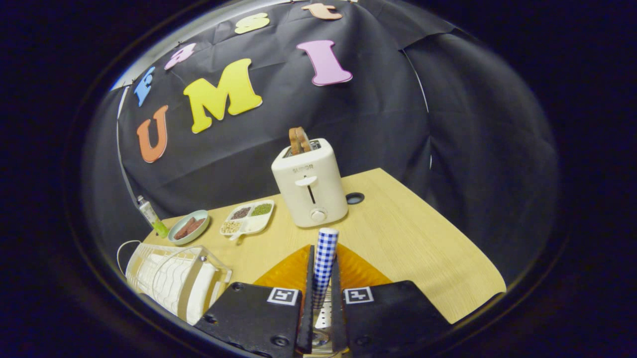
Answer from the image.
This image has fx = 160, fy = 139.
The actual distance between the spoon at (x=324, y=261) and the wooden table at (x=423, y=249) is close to twenty centimetres.
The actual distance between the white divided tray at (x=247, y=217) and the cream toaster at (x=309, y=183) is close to twenty-six centimetres.
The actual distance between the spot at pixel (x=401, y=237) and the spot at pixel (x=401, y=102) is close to sixty-two centimetres.
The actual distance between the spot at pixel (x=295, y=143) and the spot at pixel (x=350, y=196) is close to twenty centimetres.
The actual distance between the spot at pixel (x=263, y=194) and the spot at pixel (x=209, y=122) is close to forty-four centimetres.
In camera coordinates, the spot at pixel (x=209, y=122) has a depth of forty-nine centimetres.
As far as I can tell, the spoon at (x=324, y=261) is ten centimetres from the camera.
